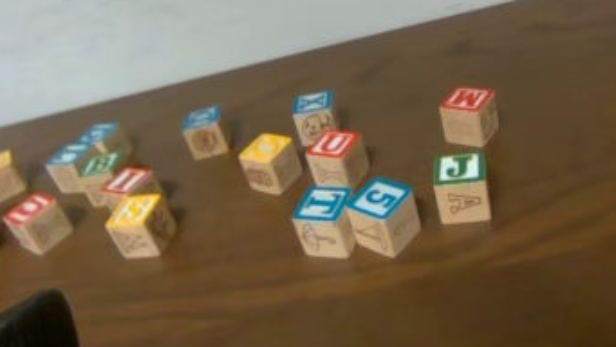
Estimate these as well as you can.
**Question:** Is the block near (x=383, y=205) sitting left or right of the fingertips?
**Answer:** right

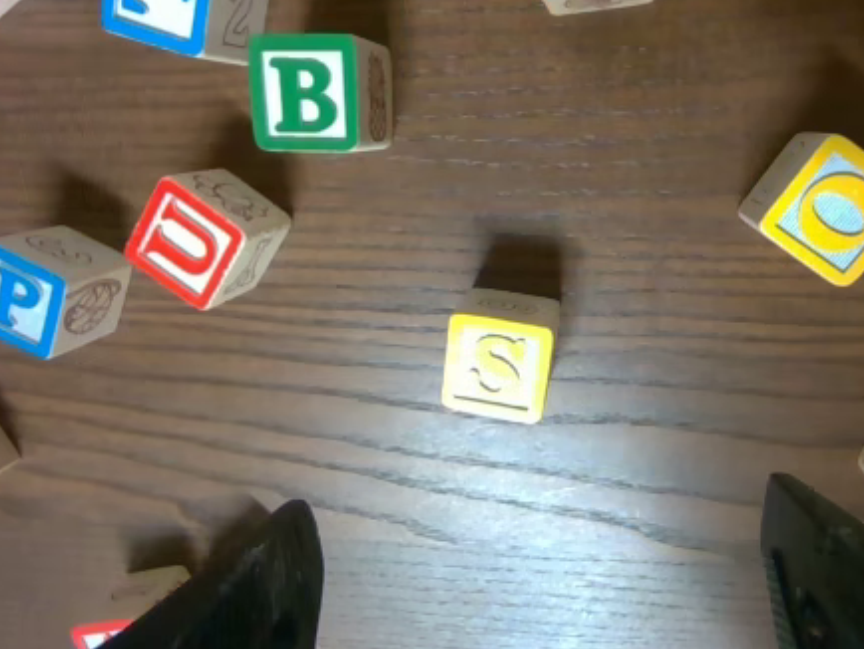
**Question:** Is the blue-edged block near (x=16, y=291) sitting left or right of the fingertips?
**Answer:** left

